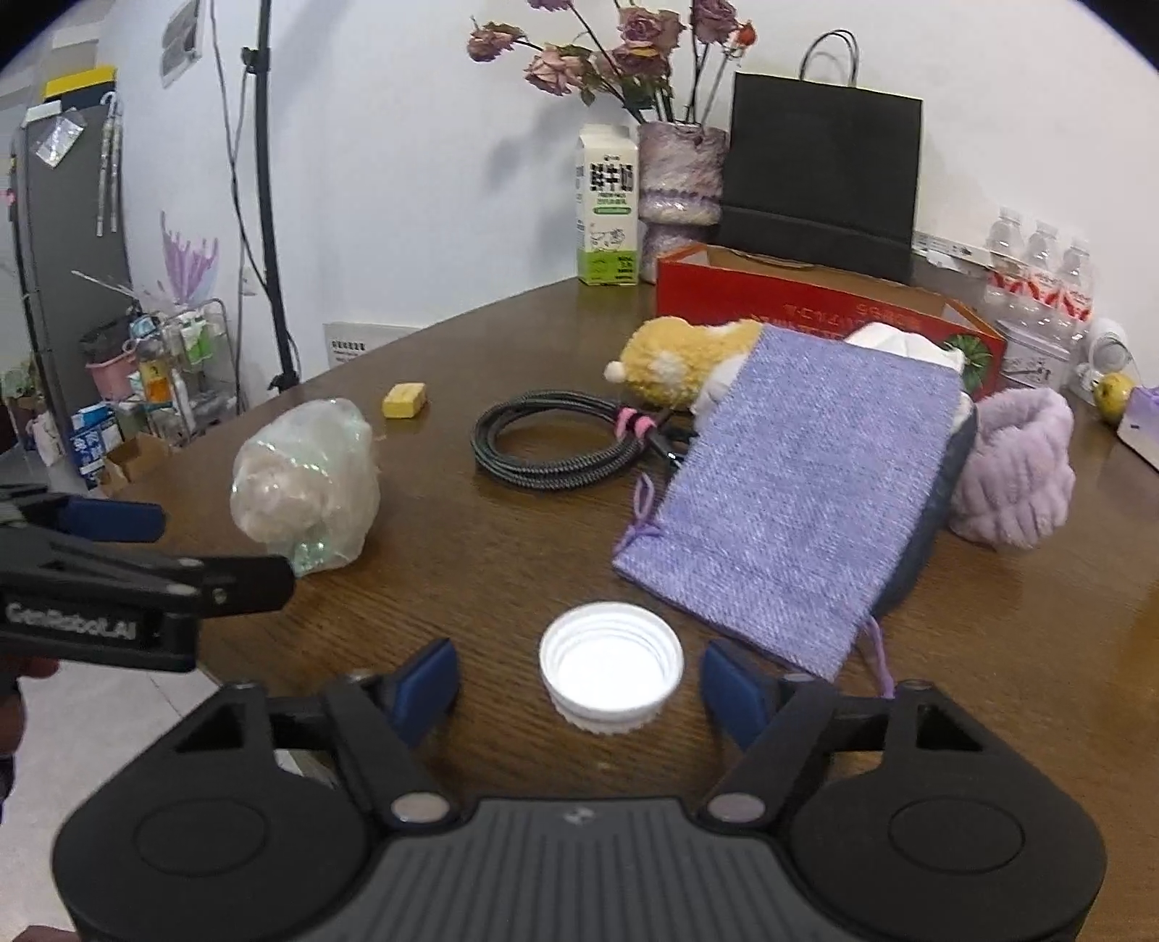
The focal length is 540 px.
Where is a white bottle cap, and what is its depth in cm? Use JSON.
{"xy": [609, 659], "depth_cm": 15.2}
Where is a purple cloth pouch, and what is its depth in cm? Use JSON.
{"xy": [779, 535], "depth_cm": 18.4}
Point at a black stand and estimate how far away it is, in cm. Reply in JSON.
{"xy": [263, 178], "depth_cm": 59.7}
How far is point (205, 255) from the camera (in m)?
1.308
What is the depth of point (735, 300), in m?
0.429
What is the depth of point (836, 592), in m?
0.162
